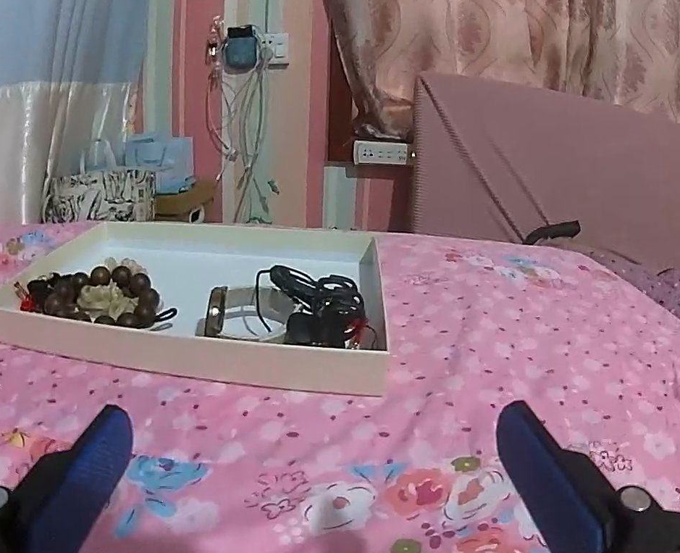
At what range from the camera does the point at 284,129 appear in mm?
1162

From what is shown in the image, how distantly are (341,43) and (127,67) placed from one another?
607mm

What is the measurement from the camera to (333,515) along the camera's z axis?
7.34 inches

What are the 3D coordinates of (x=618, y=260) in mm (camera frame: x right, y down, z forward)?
(767, -42, 1057)

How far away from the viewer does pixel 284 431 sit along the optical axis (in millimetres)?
241

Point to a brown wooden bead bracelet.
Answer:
(93,295)

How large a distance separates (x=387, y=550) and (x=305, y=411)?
108 mm

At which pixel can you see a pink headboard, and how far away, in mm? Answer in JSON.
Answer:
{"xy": [600, 175], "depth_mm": 1095}

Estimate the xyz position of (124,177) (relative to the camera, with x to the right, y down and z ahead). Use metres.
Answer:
(-0.429, -0.200, 0.807)

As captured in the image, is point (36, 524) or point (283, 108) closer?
point (36, 524)

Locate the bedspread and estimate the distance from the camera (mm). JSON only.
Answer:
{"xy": [455, 523], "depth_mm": 183}

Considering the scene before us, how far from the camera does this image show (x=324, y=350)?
0.268m

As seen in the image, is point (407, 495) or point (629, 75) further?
point (629, 75)

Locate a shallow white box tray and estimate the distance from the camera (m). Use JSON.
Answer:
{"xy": [180, 353], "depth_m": 0.274}

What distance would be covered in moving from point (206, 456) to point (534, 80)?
49.93 inches

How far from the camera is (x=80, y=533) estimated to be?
69 mm

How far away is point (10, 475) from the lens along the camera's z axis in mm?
171

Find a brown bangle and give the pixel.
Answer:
[216, 309]

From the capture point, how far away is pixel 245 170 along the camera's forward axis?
3.944ft

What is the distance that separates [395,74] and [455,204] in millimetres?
385

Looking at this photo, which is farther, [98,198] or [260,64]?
[260,64]

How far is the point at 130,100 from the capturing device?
1118 mm
